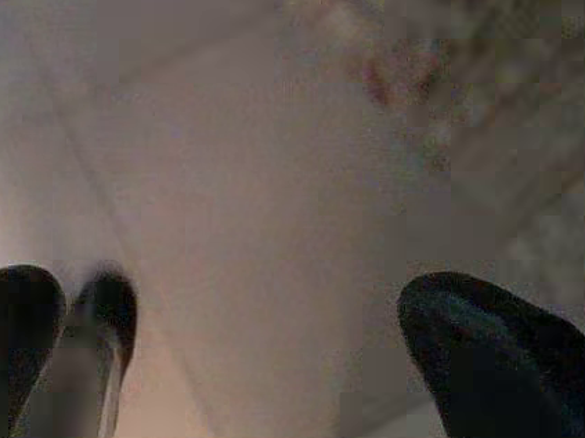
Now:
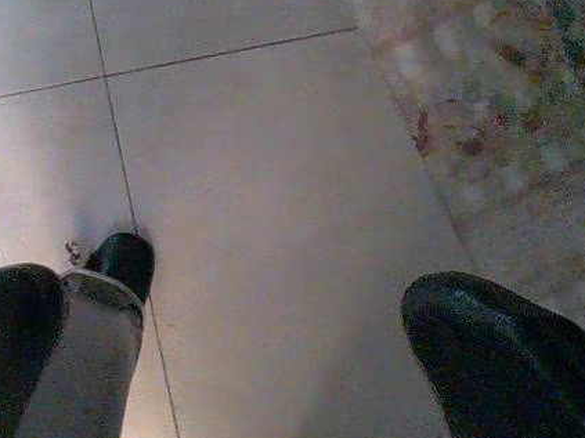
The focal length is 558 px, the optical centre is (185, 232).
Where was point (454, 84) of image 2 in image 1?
[394, 31]
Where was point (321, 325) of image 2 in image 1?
[330, 294]
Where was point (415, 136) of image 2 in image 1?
[369, 91]
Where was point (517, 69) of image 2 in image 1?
[450, 1]
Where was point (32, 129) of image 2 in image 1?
[3, 178]
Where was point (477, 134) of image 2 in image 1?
[429, 72]
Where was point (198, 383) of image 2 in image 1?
[226, 383]
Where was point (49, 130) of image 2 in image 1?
[19, 176]
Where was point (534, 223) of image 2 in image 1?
[510, 142]
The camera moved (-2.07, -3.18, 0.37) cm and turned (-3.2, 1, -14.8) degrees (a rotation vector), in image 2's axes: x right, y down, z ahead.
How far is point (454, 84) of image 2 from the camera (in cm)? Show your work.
Match in image 1: (394, 31)
Lens distortion: small
Without the rotation = (394, 31) rotated by (3.2, -1, 14.8) degrees = (436, 57)
Shift in y = 57 - 84 = -27 px
Pixels from centre = 57 - 232 = -175 px
Depth = (focal length * move down - pixels from centre * move ahead) / shift = (558 * (-3.18) - (-175) * 0.37) / (-27) = (-1774.44 - (-64.75)) / (-27) = -1709.69 / (-27) = 63.3 cm
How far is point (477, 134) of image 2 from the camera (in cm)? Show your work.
Match in image 1: (429, 72)
Lens distortion: small
Without the rotation = (429, 72) rotated by (3.2, -1, 14.8) degrees = (458, 107)
Shift in y = 107 - 134 = -27 px
Pixels from centre = 107 - 232 = -125 px
Depth = (focal length * move down - pixels from centre * move ahead) / shift = (558 * (-3.18) - (-125) * 0.37) / (-27) = (-1774.44 - (-46.25)) / (-27) = -1728.19 / (-27) = 64.0 cm
